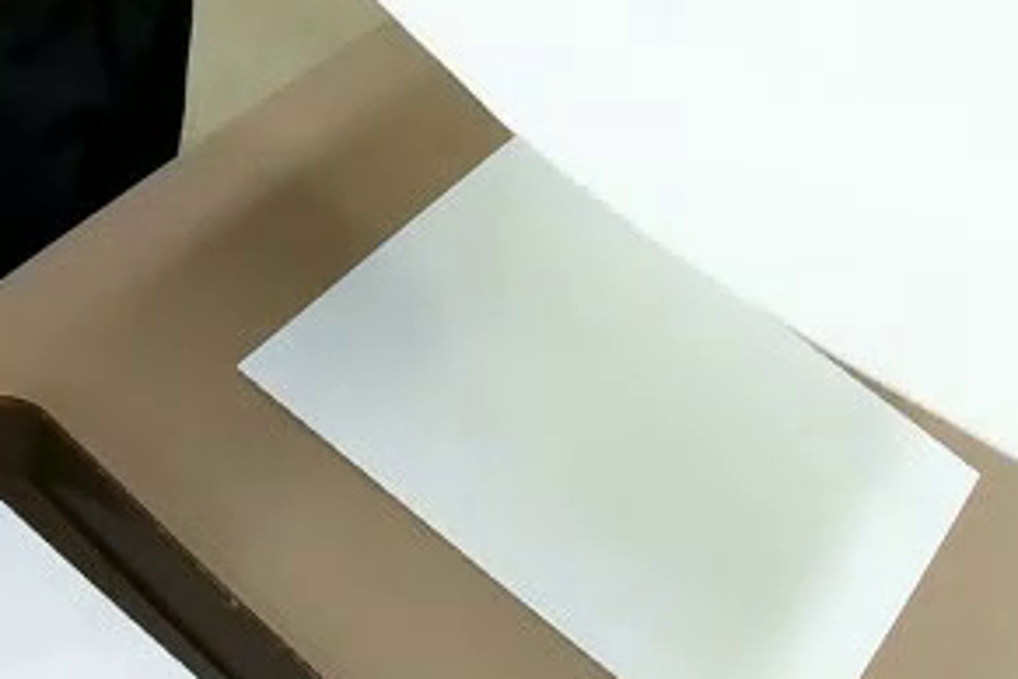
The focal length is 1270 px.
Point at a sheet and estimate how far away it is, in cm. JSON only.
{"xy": [652, 460], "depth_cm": 55.9}
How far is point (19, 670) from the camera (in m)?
0.459
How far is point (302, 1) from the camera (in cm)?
203.1
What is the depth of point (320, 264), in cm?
59.2
